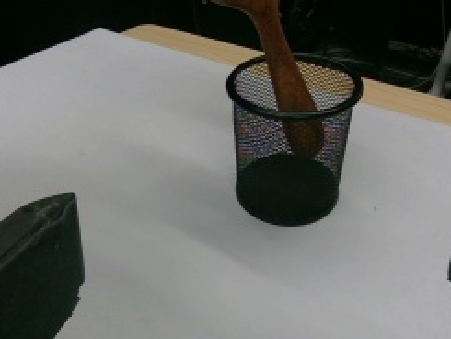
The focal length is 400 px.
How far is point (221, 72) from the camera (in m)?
0.501
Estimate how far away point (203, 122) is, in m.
0.414
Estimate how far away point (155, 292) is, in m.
0.261
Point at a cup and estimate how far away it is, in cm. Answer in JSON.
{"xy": [288, 179], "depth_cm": 27.4}
